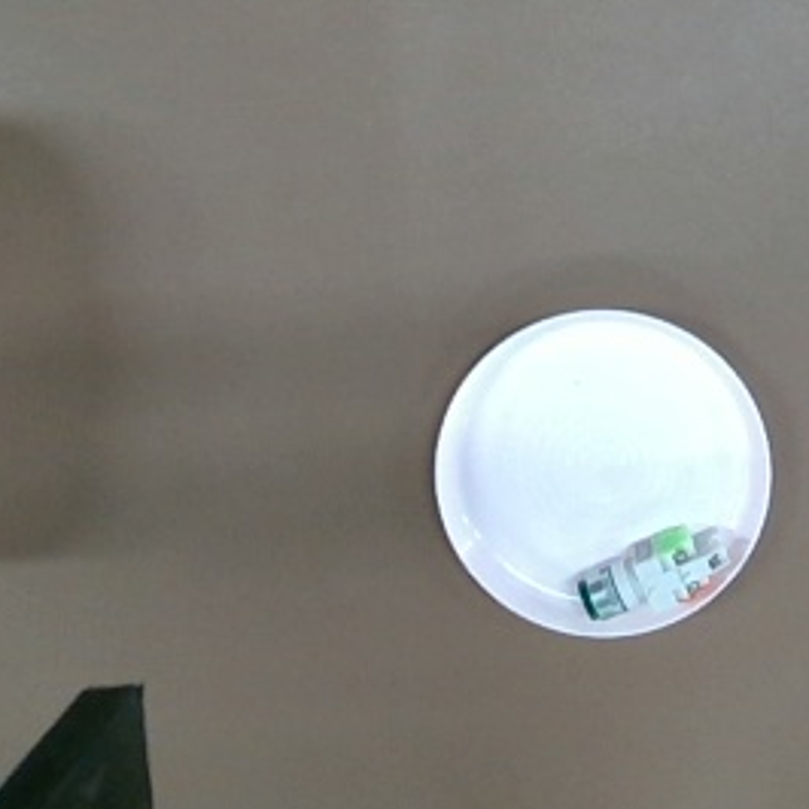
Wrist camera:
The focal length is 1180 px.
Let's figure out how wide the plate at (603, 430) is. Use inches. Leave out the unit. Answer: 7.3
